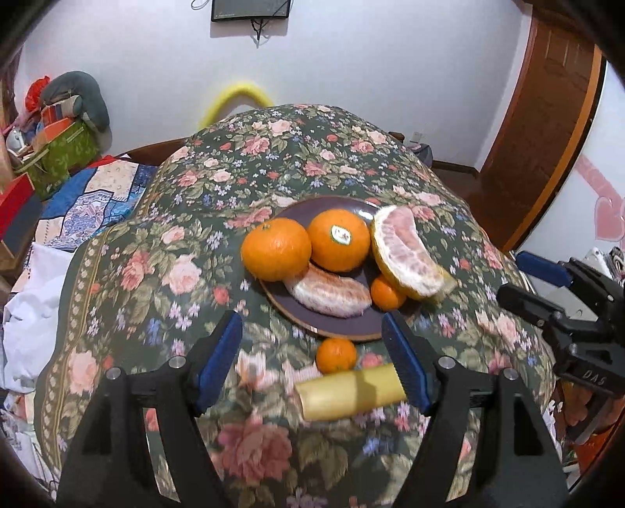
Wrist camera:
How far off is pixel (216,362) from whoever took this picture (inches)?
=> 2.9 in.
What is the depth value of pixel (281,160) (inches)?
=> 18.5 in.
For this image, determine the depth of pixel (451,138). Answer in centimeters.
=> 160.6 cm.
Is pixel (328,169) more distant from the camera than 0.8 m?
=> No.
